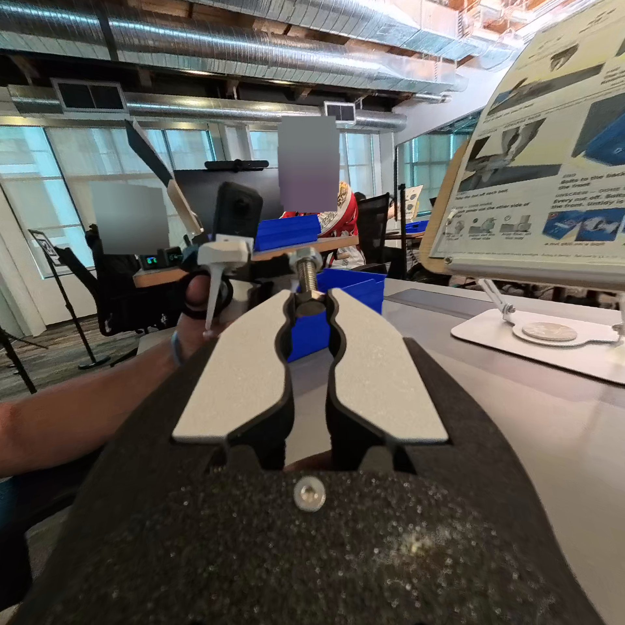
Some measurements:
What depth does the camera see the steel bolt located at column 306, row 274 at?
A: 20.0 cm
B: 28.4 cm
C: 14.1 cm
C: 14.1 cm
Please tell me the depth of the point at column 468, row 418 as seen from the camera.
A: 6.7 cm
B: 46.7 cm
C: 12.8 cm
D: 24.5 cm
A: 6.7 cm
Between the instruction sheet located at column 541, row 162 and the white stand located at column 490, row 333, what's the distance?
A: 37.0 cm
B: 56.0 cm
C: 24.5 cm
C: 24.5 cm
Which is more close to camera, the instruction sheet located at column 541, row 162 or the white stand located at column 490, row 333?
A: the instruction sheet
B: the white stand
A: the instruction sheet
So how far away from us is the grey table located at column 507, row 423 in this picture?
A: 16.1 cm
B: 26.0 cm
B: 26.0 cm
does the point at column 176, row 61 sit closer to the lens than the point at column 223, row 76 does
A: No
B: Yes
B: Yes
